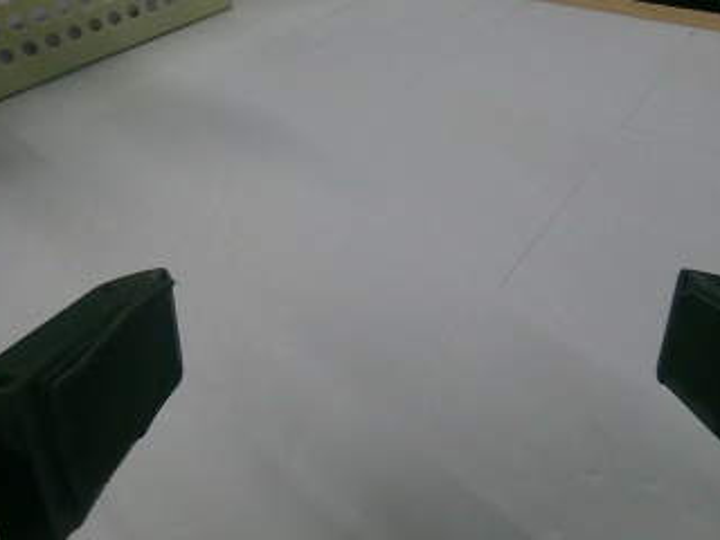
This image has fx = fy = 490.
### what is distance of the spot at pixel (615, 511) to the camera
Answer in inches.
approx. 4.9 in

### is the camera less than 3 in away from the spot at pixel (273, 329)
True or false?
false

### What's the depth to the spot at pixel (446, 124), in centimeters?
approx. 25.8 cm

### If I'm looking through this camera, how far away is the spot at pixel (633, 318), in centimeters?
approx. 16.4 cm

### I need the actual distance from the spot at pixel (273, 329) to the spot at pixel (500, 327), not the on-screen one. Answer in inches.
approx. 3.1 in

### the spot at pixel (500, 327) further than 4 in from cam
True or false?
true

